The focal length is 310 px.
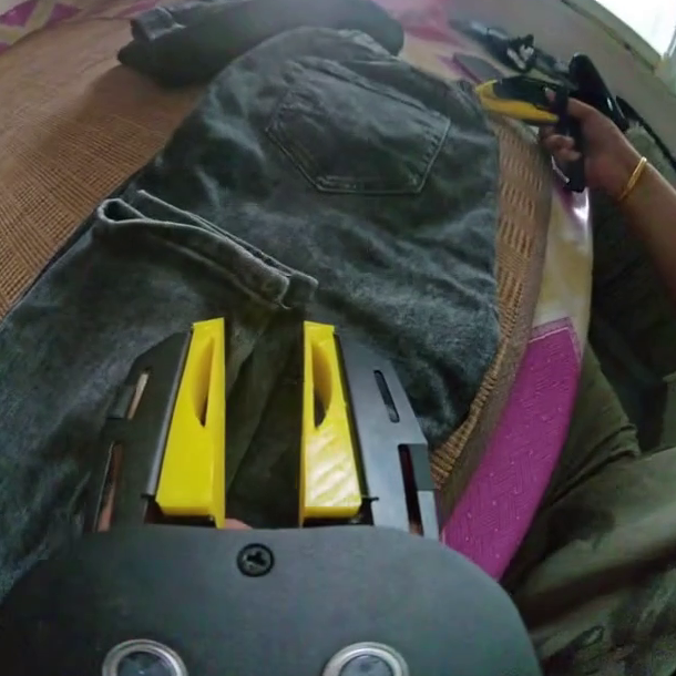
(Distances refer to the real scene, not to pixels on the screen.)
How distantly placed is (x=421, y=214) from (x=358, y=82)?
19.8 centimetres

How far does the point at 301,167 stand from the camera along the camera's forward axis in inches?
9.37

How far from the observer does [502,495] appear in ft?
0.706

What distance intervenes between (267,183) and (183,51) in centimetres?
30.1

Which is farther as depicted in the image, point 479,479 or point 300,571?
point 479,479

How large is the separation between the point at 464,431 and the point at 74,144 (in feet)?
1.695

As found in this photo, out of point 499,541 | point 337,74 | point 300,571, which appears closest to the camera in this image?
point 300,571

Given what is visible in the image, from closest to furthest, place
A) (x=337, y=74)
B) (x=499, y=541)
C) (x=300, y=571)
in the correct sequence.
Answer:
(x=300, y=571) → (x=499, y=541) → (x=337, y=74)

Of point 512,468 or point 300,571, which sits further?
point 512,468

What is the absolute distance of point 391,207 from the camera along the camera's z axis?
0.241 m

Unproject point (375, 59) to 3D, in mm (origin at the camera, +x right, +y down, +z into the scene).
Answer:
(69, -350, 309)

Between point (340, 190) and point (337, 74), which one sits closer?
point (340, 190)

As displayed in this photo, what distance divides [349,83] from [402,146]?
0.122 meters

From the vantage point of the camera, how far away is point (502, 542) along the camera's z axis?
203 mm

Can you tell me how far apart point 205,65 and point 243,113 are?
0.188m

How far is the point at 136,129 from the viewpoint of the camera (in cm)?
27.3

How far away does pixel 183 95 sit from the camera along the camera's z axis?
307 mm

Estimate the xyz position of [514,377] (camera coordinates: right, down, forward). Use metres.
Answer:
(0.146, 0.033, 0.241)

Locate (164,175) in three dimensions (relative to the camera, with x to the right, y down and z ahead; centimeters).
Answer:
(-13.6, -13.4, 20.8)

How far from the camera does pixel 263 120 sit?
0.247 m

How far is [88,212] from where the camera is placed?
0.223m

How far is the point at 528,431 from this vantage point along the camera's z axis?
0.763ft

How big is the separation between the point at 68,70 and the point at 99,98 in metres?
0.289
